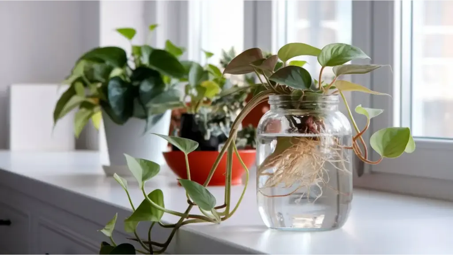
Straight-line distance, the glass jar seen at (304, 164) to the pothos plant seen at (121, 83)? A rough figure will do.
0.6 metres.

distance from camera to the potted pothos plant seen at (288, 152)? A rough figure will do.
1.1 metres.

I want to know how far the black plastic pot seen at (198, 134) is from the camera. A rough figure will do.
1.6 metres.

Is the pothos plant seen at (121, 83) more in the foreground than the glass jar seen at (304, 164)? Yes or no?
No.

Let me know the depth of the orange bowl seen at (206, 163). A rough figure will do.
1.5 metres.

Let me know whether the point at (1, 211) is farther from the camera than 4 metres. Yes or no?
No.

What is the distance between the camera and the point at (118, 166)? A rough figure will do.
1.7 metres.

